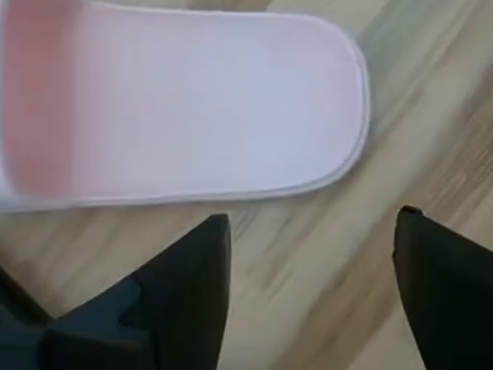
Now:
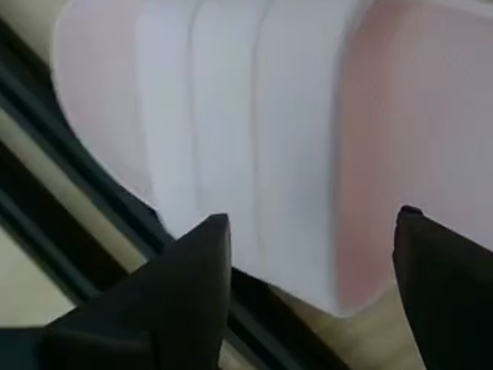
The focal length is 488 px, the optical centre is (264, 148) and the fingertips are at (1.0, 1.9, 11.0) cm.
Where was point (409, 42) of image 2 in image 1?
[80, 35]
